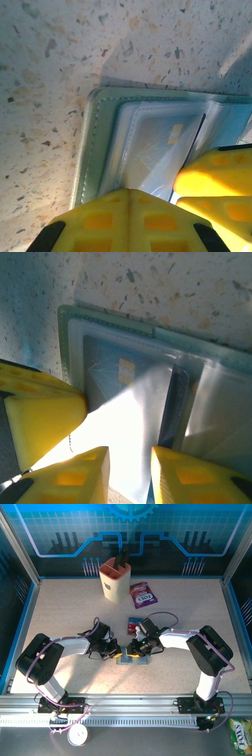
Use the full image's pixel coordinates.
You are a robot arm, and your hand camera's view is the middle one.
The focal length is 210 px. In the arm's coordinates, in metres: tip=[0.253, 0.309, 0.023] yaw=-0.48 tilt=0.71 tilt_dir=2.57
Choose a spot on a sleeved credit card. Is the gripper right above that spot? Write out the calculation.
Sleeved credit card: pixel (116, 380)
Spot straight below the gripper: (140, 447)
Gap right in the image ≈ -0.015 m
Gap up in the image ≈ 0.031 m
Image right, in the arm's axes = (cos(yaw), sin(yaw)) = (cos(-0.48), sin(-0.48)) = (0.887, -0.462)
Image up, in the arm's axes = (-sin(yaw), cos(yaw)) = (0.462, 0.887)
Move = gap right × image right + gap up × image up = -0.015 × (0.887, -0.462) + 0.031 × (0.462, 0.887) = (0.001, 0.034) m
New position = tip + move = (0.253, 0.309) + (0.001, 0.034) = (0.254, 0.343) m
Distance to move = √(0.001² + 0.034²) = 0.034 m
Lined up (within 0.02 m)? 0.034 ≥ 0.02, so no
